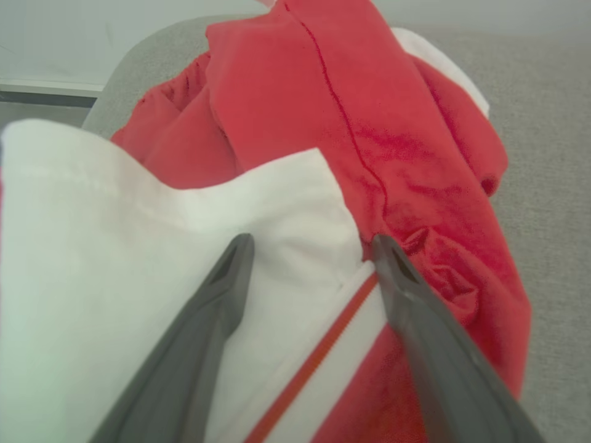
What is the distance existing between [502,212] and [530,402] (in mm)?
84

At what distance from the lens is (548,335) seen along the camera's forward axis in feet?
0.396

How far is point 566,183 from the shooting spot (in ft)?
0.485

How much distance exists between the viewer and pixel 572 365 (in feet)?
0.380

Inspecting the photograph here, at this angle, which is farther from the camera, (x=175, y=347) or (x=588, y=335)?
(x=588, y=335)

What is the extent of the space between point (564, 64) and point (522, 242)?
5.48 inches

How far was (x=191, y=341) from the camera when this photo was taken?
0.228 ft

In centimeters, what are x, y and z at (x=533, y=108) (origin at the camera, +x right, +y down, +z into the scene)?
(13.8, -6.6, 16.9)

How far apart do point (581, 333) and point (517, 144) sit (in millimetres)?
98

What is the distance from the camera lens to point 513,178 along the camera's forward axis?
15.0 centimetres

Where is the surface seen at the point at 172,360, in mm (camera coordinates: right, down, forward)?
(-27, 31, 64)

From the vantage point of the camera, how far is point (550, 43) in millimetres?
195

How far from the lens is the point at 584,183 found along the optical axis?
147 millimetres

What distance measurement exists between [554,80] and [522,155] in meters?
0.070

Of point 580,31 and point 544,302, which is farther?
point 580,31

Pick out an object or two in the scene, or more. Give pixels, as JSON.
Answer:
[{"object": "garment", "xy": [290, 142]}]

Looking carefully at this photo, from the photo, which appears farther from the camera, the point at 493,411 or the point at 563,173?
the point at 563,173

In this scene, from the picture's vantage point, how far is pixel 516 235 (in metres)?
0.138
